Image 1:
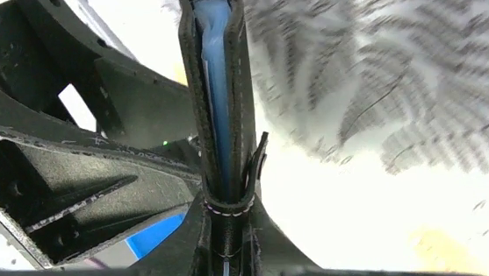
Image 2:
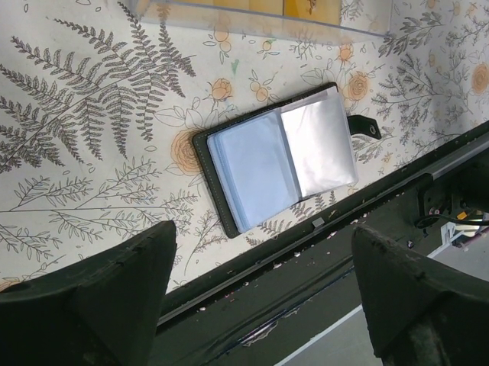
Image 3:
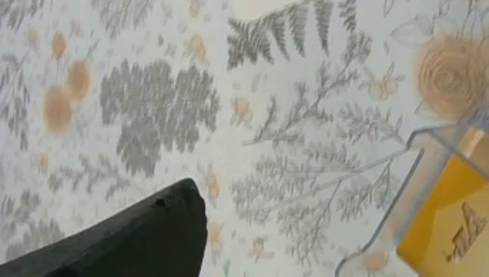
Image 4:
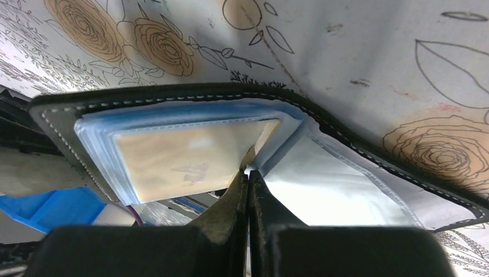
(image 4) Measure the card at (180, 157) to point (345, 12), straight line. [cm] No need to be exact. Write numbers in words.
seven centimetres

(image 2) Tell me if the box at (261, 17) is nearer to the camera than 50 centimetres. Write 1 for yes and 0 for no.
1

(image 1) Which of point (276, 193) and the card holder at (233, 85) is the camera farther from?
point (276, 193)

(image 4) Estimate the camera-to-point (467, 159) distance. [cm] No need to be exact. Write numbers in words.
eight centimetres

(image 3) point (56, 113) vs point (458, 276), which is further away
point (56, 113)

